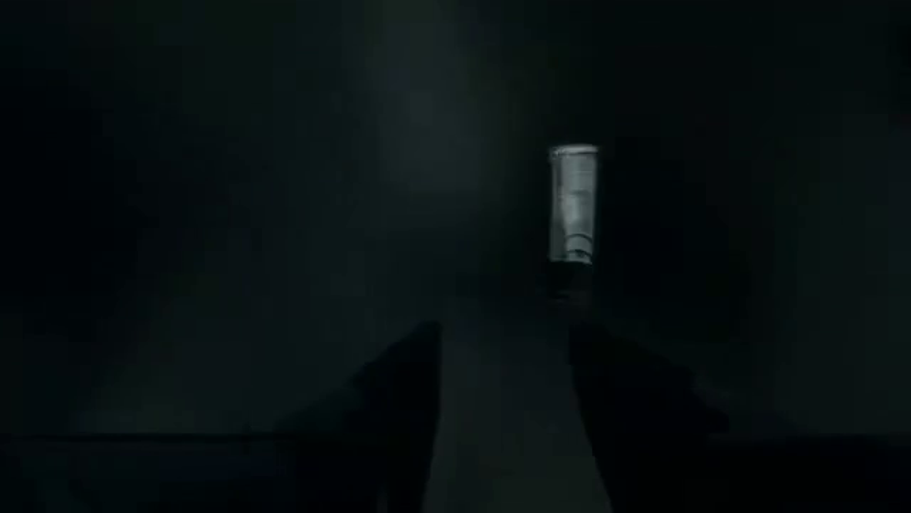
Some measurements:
Taken left-right from the claw, the silver battery at (572, 204) is located two centimetres right.
The forward distance from the fingertips along the gripper's axis to the silver battery at (572, 204) is three centimetres.
For pointing at the silver battery at (572, 204), the required shift in the wrist image is up.
